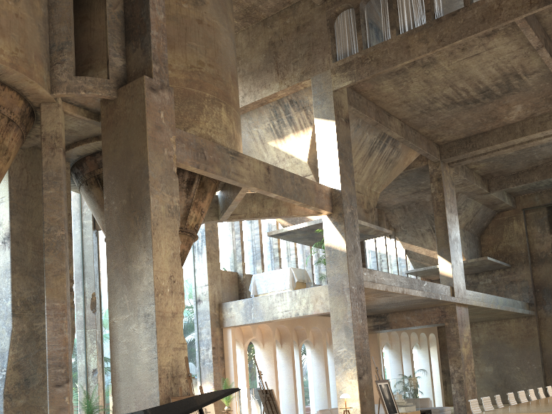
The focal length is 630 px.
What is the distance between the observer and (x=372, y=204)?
2114cm

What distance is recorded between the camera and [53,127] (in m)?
10.3

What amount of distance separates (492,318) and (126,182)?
22018mm

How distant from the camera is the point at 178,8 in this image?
12941 millimetres

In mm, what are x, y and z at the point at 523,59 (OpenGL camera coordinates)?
(6292, 3675, -16920)

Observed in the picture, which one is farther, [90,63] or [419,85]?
[419,85]

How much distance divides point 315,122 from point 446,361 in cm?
1791

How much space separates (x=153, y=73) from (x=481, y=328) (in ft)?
77.2

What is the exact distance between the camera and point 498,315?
26.4m

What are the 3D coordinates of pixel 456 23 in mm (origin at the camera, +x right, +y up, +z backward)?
(3949, 3953, -14708)

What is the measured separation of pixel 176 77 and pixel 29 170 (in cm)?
333

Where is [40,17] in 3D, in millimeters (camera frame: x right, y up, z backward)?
(-3649, 2899, -10197)

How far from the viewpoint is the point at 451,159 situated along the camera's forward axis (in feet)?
72.6

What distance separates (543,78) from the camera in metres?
18.0

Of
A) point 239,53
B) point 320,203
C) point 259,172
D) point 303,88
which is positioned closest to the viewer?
point 259,172

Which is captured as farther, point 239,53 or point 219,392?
point 239,53

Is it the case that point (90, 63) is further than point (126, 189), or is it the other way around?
point (90, 63)

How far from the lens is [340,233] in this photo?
50.8 feet

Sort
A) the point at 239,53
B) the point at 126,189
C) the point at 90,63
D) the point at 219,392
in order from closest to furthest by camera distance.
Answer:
1. the point at 219,392
2. the point at 126,189
3. the point at 90,63
4. the point at 239,53

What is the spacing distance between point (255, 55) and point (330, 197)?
16.4 ft

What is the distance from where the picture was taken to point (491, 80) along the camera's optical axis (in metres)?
17.9

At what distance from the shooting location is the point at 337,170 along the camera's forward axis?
15848mm

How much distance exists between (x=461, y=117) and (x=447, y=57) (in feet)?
13.2
